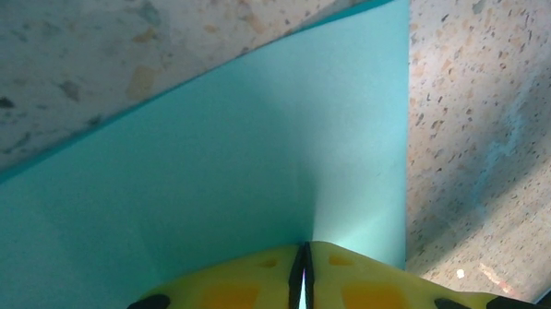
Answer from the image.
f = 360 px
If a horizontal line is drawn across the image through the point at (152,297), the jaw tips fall above it.
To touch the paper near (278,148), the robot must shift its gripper 0.4 centimetres left, 3.7 centimetres up and 0.8 centimetres back.
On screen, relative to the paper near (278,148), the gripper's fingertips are lower.
